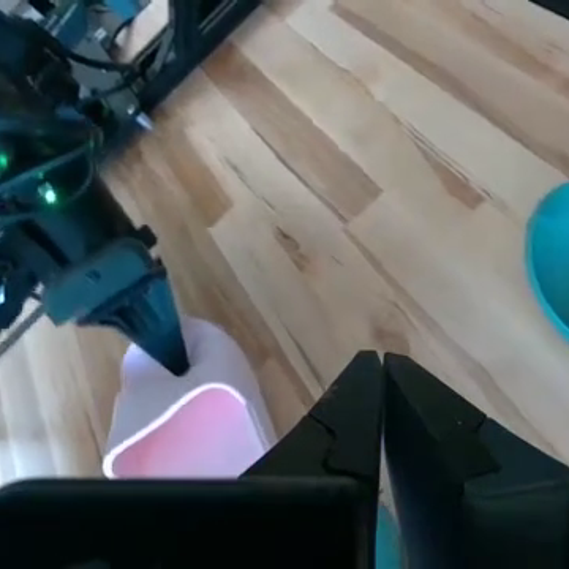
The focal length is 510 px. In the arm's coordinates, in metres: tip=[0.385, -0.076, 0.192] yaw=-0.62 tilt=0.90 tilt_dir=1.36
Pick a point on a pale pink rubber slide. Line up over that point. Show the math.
Pale pink rubber slide: at (192, 432)
Going straight down, the gripper lands at: (533, 474)
Offset right in the picture ≈ -0.196 m
Offset up in the picture ≈ 0.031 m
Picture right, in the arm's axes = (cos(yaw), sin(yaw)) = (cos(-0.62), sin(-0.62)) = (0.814, -0.581)
Picture up, in the arm's axes = (-sin(yaw), cos(yaw)) = (0.581, 0.814)
Move = offset right × picture right + offset up × picture up = -0.196 × (0.814, -0.581) + 0.031 × (0.581, 0.814) = (-0.142, 0.139) m
Goal = tip + move = (0.385, -0.076) + (-0.142, 0.139) = (0.243, 0.063) m
Distance to move = √((-0.142)² + 0.139²) = 0.199 m
Lined up already (within 0.02 m)? 0.199 ≥ 0.02, so no
